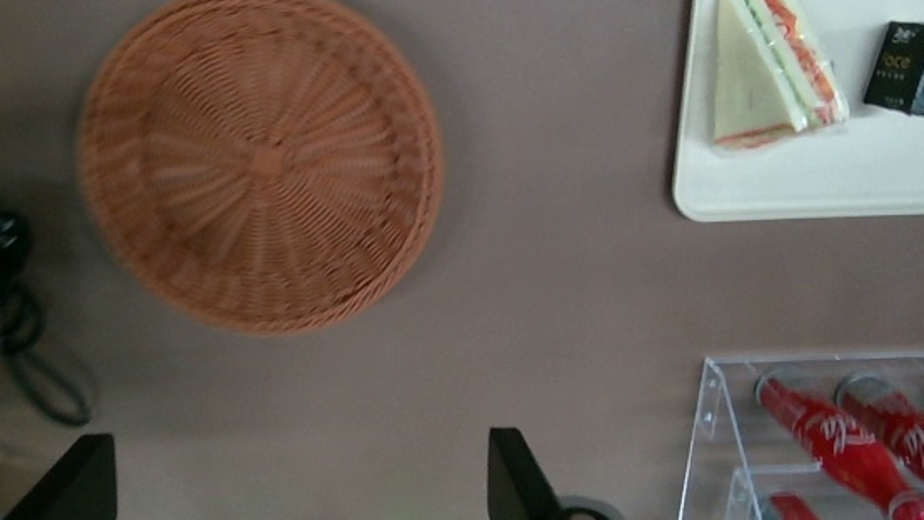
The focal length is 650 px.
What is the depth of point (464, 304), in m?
0.625
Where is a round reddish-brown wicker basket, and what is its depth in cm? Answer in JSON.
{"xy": [262, 155], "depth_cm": 56.2}
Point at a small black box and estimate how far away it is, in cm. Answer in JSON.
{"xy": [894, 69], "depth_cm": 54.8}
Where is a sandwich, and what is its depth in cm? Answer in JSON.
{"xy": [774, 62], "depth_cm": 49.8}
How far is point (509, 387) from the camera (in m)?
0.654
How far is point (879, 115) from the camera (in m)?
0.582
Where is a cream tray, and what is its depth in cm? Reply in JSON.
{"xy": [858, 172], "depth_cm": 59.6}
